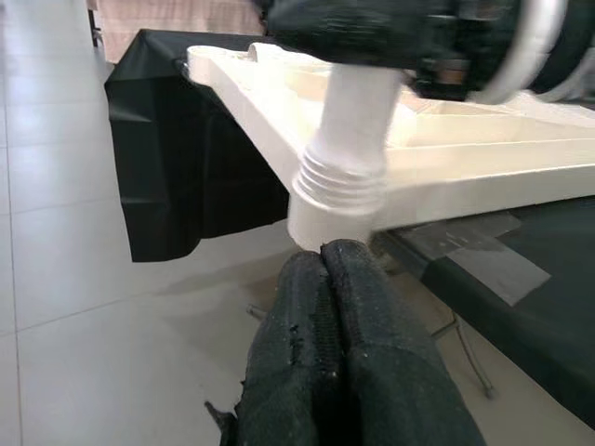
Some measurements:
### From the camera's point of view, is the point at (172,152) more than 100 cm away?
No.

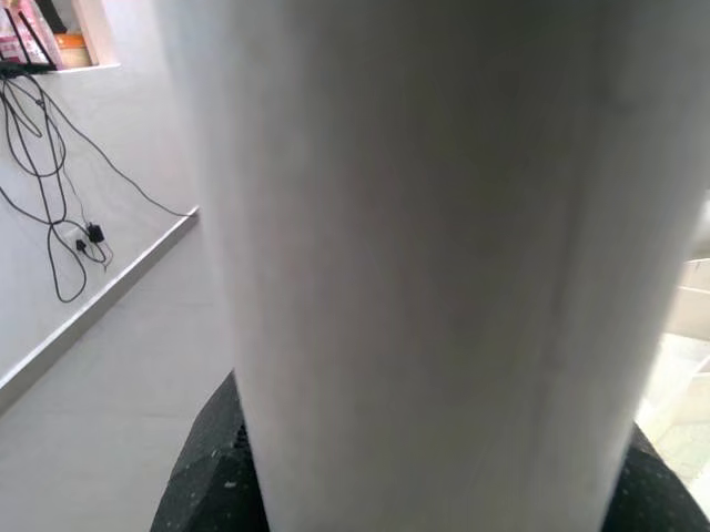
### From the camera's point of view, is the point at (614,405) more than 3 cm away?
Yes.

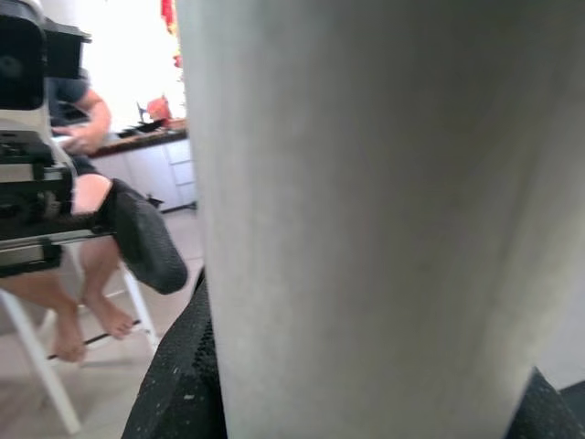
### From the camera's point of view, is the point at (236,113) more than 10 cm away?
No.

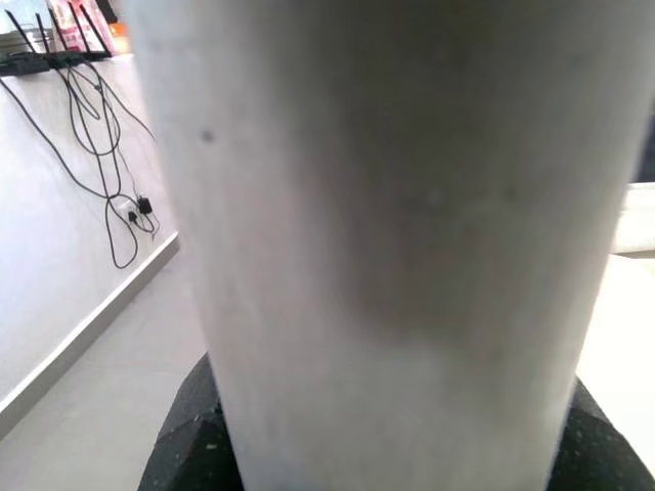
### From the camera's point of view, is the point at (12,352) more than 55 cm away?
Yes.

